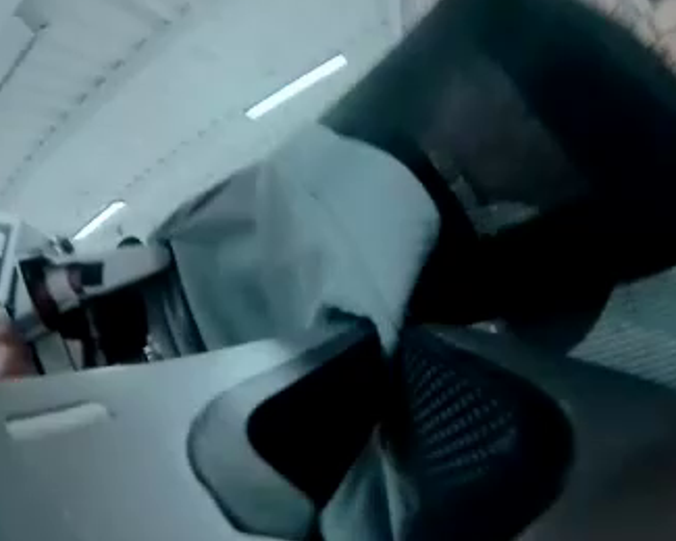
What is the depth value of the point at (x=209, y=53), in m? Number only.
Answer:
2.19
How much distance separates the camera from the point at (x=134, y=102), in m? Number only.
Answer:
2.39
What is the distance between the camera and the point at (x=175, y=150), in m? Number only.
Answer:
3.47
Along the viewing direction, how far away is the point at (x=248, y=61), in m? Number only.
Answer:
2.53
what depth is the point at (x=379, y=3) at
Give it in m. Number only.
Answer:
2.28
